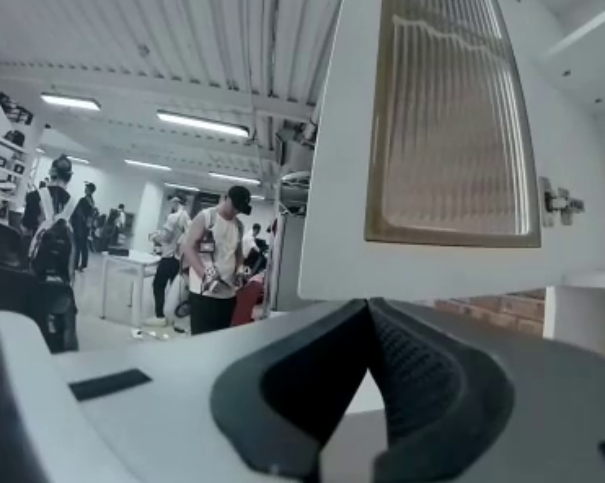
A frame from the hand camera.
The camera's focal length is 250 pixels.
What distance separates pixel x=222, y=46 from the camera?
1897 mm

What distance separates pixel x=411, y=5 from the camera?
185 mm

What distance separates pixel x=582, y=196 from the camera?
206 mm

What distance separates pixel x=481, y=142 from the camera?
194 mm

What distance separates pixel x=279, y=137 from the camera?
3396 mm

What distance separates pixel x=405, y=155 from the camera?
189 mm

